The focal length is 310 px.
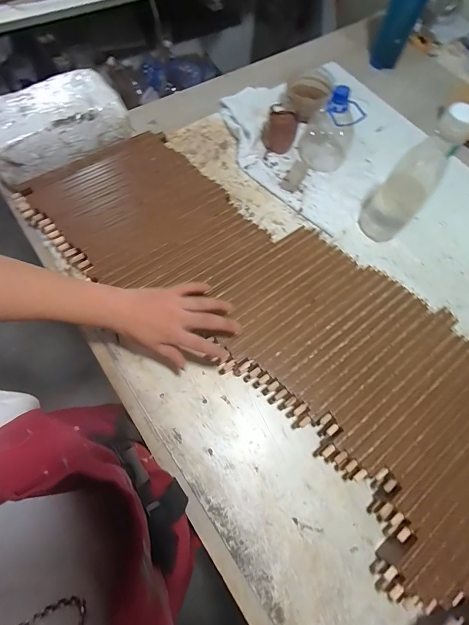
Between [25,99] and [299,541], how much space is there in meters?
0.802

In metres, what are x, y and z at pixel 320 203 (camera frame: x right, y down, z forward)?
(0.171, -0.216, 0.607)

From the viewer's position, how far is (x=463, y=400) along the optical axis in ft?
1.409

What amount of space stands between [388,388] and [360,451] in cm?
9.7

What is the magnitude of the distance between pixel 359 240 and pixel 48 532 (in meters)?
0.596

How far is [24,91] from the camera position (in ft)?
1.764

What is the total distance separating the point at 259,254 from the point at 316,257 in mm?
93

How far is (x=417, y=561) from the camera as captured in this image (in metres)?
0.348

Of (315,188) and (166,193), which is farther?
(315,188)

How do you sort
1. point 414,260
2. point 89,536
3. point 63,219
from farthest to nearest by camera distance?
point 414,260, point 63,219, point 89,536

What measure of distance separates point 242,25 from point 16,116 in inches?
61.49

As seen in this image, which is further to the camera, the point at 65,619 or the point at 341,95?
the point at 341,95

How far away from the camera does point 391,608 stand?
36.6 centimetres

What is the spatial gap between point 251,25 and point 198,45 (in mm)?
314

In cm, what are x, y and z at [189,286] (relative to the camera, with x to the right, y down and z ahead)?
(-6.1, -3.6, 41.7)

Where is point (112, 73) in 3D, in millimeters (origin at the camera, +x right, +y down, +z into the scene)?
(-552, -1083, 1390)

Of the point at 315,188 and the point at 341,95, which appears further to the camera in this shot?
the point at 315,188

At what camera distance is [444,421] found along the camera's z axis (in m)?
0.416

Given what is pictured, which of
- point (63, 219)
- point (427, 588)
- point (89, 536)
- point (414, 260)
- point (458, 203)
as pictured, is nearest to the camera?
point (89, 536)

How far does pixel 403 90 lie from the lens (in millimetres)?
804

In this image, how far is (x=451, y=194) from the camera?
0.641 m

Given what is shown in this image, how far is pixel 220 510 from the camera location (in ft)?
1.299

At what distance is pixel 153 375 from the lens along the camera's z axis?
0.456 m
